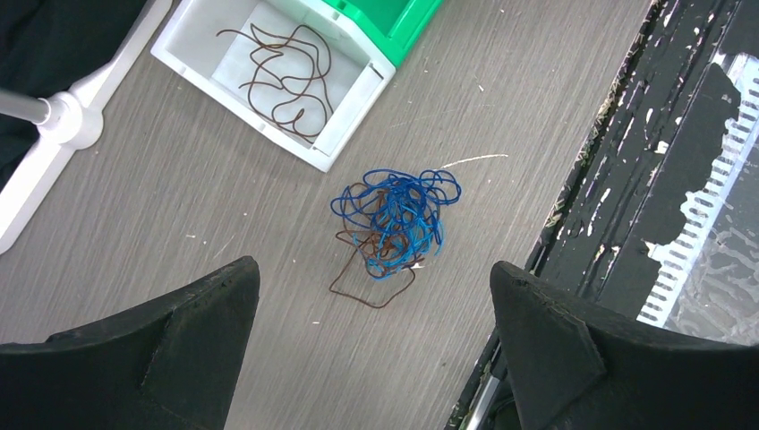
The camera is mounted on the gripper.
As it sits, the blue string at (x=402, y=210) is 1.7 inches tall.
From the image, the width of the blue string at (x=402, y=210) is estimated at 4.8 inches.
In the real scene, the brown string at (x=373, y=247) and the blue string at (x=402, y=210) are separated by 1.8 inches, point to point.
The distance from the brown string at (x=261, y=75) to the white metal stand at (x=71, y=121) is 8.1 inches.
